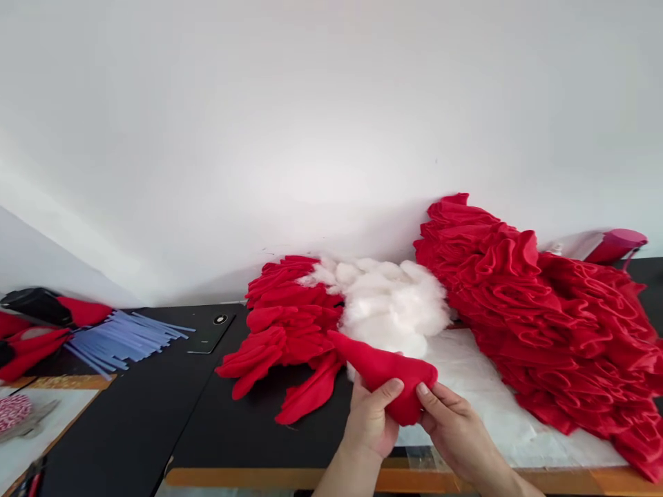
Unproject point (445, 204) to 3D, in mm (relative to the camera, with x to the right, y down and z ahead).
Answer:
(282, -145, 535)

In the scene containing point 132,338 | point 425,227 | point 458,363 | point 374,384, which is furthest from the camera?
point 132,338

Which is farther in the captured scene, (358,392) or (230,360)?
(230,360)

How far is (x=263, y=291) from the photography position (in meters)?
0.650

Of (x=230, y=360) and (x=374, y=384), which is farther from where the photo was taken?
(x=230, y=360)

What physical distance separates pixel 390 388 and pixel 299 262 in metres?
0.503

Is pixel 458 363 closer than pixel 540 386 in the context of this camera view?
No

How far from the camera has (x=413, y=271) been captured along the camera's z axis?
52.5cm

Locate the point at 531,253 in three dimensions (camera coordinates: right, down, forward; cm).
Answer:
(36.3, 1.2, 38.7)

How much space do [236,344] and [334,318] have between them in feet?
1.048

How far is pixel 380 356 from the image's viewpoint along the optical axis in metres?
0.287

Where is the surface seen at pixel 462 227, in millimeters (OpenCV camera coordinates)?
(300, -64, 492)

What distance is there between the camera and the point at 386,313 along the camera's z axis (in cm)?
44.4

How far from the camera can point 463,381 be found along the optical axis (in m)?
0.457

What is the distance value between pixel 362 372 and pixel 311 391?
0.255 metres

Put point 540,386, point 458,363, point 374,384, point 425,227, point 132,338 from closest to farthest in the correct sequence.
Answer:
point 374,384
point 540,386
point 458,363
point 425,227
point 132,338

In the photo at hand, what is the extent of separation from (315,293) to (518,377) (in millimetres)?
485

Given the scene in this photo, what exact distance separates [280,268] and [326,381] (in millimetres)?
402

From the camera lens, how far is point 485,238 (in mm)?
418

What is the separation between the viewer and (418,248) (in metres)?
0.640

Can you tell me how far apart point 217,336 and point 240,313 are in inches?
4.34

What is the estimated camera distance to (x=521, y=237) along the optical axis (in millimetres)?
380

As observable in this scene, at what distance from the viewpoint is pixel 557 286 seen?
1.294 ft
